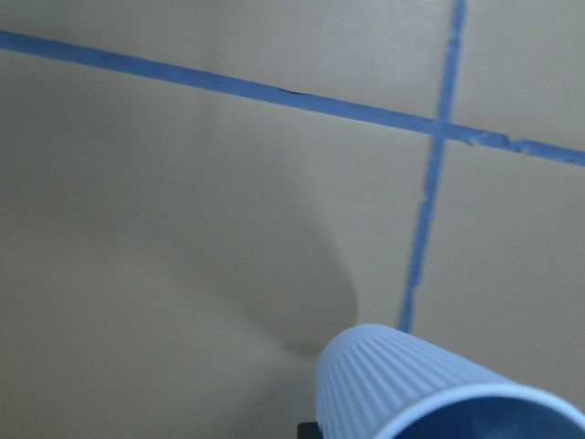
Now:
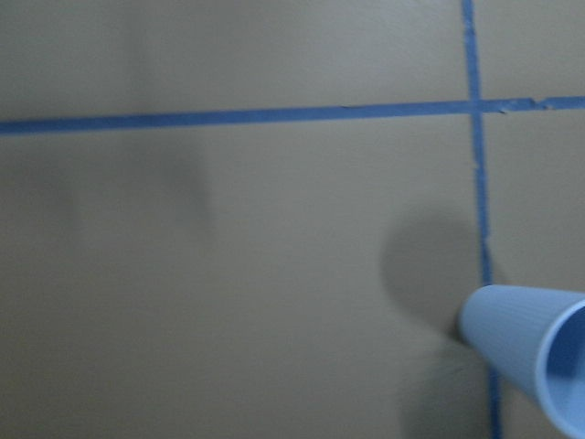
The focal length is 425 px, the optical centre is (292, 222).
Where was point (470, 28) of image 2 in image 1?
[455, 38]
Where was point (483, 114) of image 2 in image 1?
[446, 140]
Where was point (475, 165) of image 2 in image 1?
[423, 198]
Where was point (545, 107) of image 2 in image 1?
[519, 150]
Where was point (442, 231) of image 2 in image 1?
[366, 265]
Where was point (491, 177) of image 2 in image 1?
[438, 217]
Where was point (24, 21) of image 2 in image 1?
out of view
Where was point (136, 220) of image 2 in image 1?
out of view
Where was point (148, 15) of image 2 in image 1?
out of view
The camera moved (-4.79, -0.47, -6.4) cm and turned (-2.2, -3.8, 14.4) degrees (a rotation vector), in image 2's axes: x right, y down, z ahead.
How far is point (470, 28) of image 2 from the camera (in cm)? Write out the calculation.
Same point in image 1: (455, 38)
Lens distortion: small
With the camera's turn undone = (455, 38) rotated by (2.2, 3.8, -14.4) degrees = (436, -27)
Parallax in y = -27 − 28 = -55 px
Pixels from centre = -27 − 222 = -249 px
Depth = (focal length × move down − pixels from centre × move ahead) / parallax = (425 × (-0.47) − (-249) × (-6.4)) / (-55) = (-199.75 − 1593.6) / (-55) = -1793.35 / (-55) = 32.6 cm
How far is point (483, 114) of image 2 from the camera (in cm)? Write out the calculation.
Same point in image 1: (446, 140)
Lens distortion: small
With the camera's turn undone = (446, 140) rotated by (2.2, 3.8, -14.4) degrees = (452, 80)
Parallax in y = 80 − 114 = -34 px
Pixels from centre = 80 − 222 = -142 px
Depth = (focal length × move down − pixels from centre × move ahead) / parallax = (425 × (-0.47) − (-142) × (-6.4)) / (-34) = (-199.75 − 908.8) / (-34) = -1108.55 / (-34) = 32.6 cm
